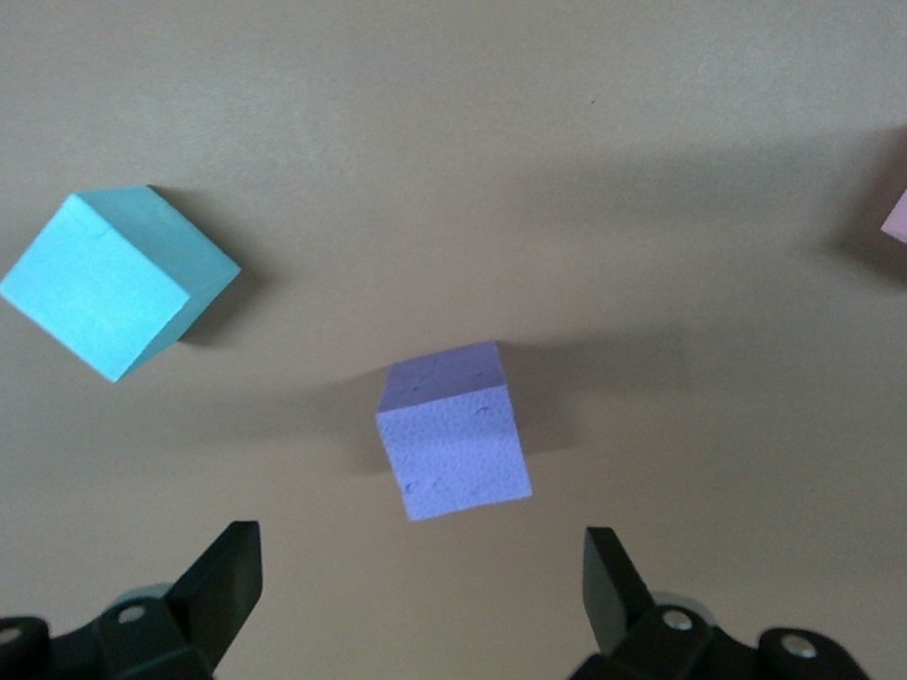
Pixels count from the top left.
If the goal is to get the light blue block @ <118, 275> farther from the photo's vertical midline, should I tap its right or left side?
right
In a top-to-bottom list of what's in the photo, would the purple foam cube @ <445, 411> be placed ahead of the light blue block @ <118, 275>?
no
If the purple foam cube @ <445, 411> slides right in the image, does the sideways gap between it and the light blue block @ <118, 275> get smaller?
no
